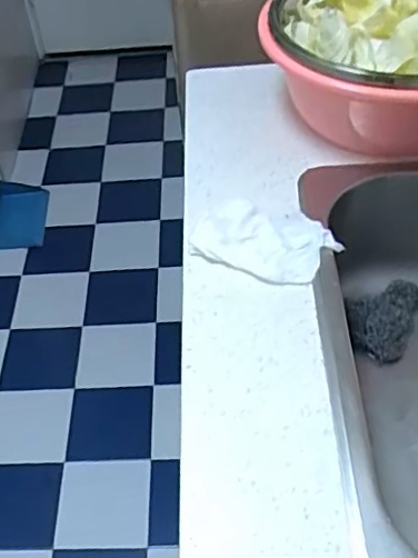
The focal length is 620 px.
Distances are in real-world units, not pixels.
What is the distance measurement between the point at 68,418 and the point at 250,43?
952 millimetres

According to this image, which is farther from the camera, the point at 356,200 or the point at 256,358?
the point at 356,200

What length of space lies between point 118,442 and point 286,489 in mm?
1031

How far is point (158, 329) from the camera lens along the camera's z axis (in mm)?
1707

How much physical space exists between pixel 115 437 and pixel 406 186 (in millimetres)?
986

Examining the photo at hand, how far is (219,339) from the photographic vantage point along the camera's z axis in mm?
604

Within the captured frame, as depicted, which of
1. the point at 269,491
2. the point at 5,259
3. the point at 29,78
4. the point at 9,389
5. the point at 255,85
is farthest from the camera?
the point at 29,78

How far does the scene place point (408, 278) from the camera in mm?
849

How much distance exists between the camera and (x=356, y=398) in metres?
0.547

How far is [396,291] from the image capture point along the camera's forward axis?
83.8cm

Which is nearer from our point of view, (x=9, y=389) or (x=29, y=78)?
(x=9, y=389)

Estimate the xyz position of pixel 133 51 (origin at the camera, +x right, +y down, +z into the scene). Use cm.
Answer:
(-33.1, -97.1, 276.9)

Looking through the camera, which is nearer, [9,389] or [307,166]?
[307,166]

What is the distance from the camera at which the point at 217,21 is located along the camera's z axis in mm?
1111

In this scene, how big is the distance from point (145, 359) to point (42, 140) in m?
1.146

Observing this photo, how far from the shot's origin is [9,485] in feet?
4.597

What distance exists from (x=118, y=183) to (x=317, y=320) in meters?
1.646

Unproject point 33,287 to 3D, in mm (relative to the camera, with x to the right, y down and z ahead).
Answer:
(-538, 28, 1876)

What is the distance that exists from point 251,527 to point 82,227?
5.357ft

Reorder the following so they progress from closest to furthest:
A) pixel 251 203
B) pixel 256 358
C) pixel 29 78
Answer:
pixel 256 358 → pixel 251 203 → pixel 29 78

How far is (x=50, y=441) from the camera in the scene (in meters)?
1.473

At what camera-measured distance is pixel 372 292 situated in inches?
33.71

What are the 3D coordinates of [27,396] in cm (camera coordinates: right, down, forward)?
(-47.5, 30.7, 157.2)
